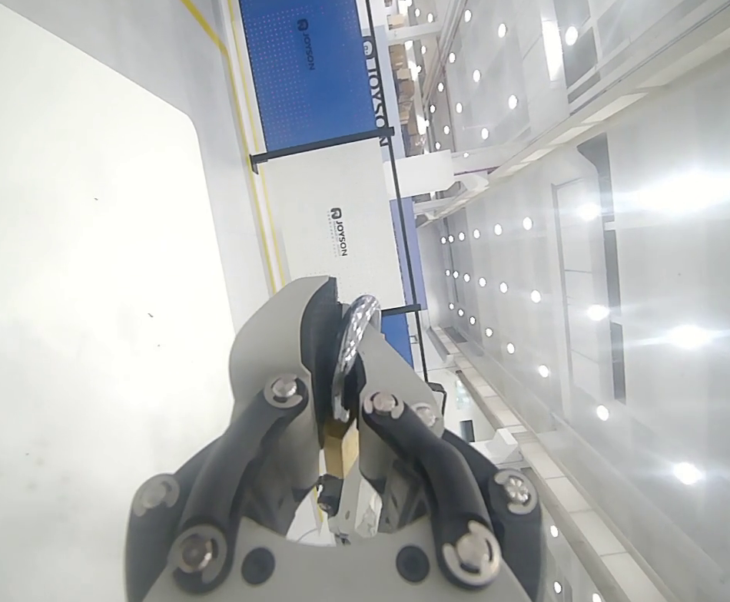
**Question:** Where along the depth axis is the spot at pixel column 672, row 583, counting from the camera (m)? Leave out the unit.
**Answer:** 5.00

**Question:** What's the camera depth reading for the spot at pixel column 522, row 233 (m)? Leave out the unit.
**Answer:** 7.36

**Question:** In three-dimensional space, how far apart are the spot at pixel column 679, row 99 and the spot at pixel column 700, row 87 (m)? Leave out the unit.
**Answer:** 0.26

